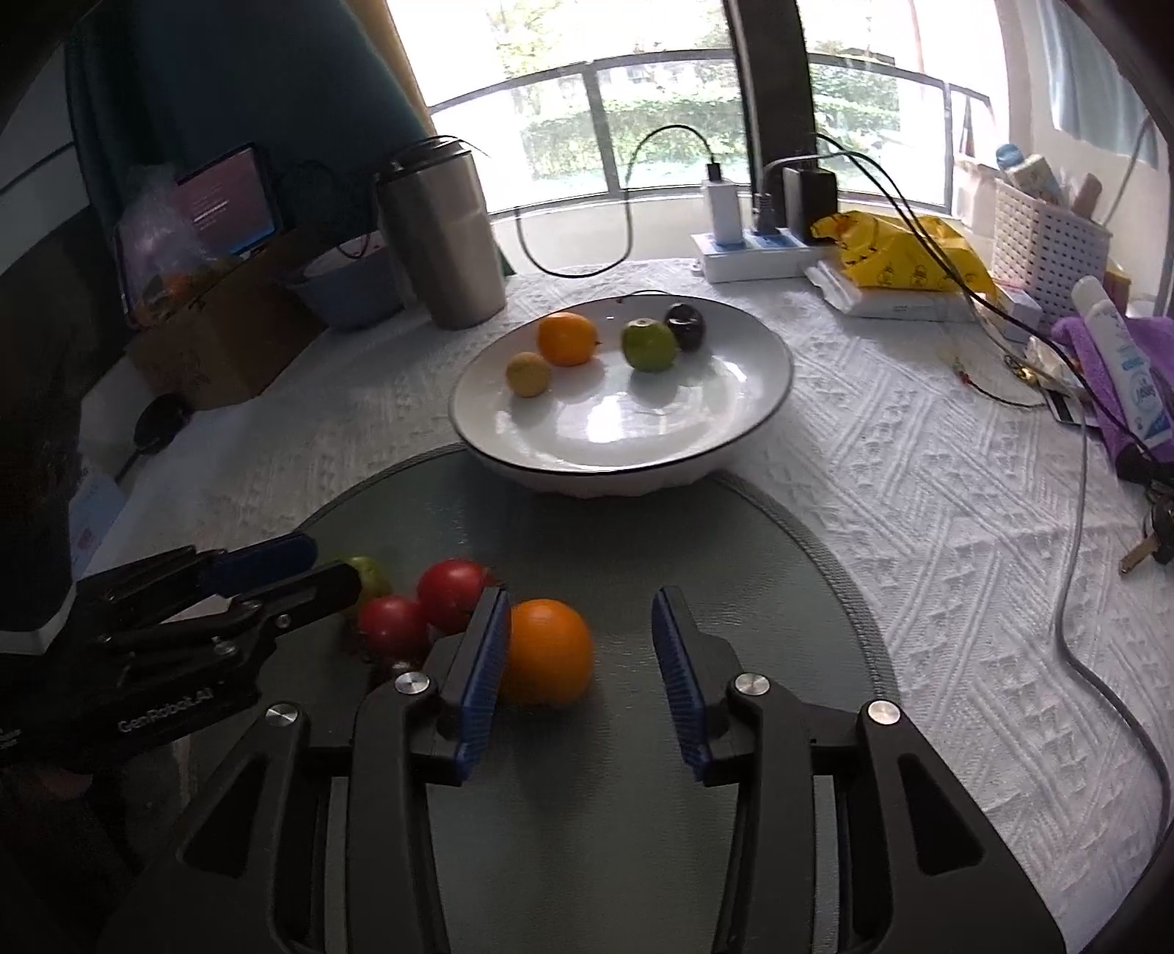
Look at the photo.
With a depth crop keeping only points farther than some threshold, which of the green fruit at (369, 573) or the power strip could be kept while the other is removed?

the power strip

After img = np.flipud(img), which side of the lemon is the power strip on, left or right?

right

If they were exactly equal in size, which would fill more of the frame: the dark plum or the green fruit at (369, 573)?

the green fruit

Camera's view: is leftward or rightward the way to push the power strip so it ends up touching the steel tumbler?

leftward

Which way should the wrist shift in the image, right or left, to go from hovering above the dark plum to hovering above the steel tumbler?

left

